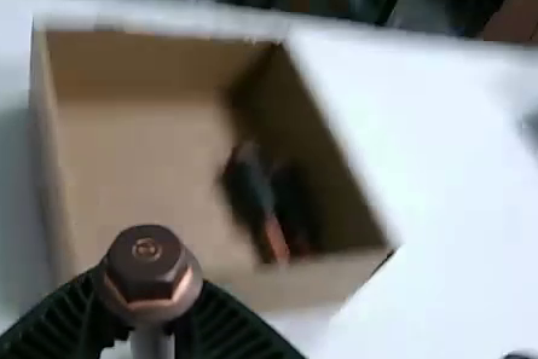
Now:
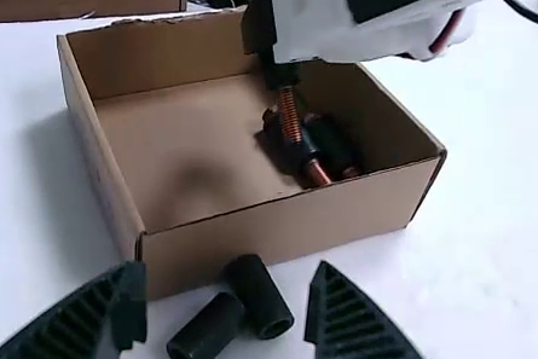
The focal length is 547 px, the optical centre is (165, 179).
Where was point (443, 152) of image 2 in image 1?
[390, 253]
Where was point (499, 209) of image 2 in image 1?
[430, 297]
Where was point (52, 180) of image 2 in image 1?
out of view
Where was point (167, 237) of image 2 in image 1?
hidden
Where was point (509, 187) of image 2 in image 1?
[444, 276]
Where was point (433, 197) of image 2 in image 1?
[372, 273]
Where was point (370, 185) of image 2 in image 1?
[319, 269]
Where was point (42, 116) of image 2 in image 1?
[2, 107]
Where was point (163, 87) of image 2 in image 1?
[135, 99]
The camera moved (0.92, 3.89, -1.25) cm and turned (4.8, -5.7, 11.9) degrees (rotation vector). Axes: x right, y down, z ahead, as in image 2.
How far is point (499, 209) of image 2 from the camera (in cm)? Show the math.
Same point in image 1: (430, 297)
Lens distortion: small
Without the rotation = (430, 297) rotated by (-4.8, 5.7, -11.9) degrees = (532, 286)
Shift in y = 286 - 209 = 77 px
Pixels from centre = 286 - 179 = 107 px
Depth = (focal length · move down - pixels from centre · move ahead) / shift = (547 · 3.89 - 107 · (-1.25)) / 77 = (2127.83 - (-133.75)) / 77 = 2261.58 / 77 = 29.4 cm
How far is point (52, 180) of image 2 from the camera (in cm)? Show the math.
Same point in image 1: out of view, so can't triangulate
Depth by eye ≈ 28.8 cm
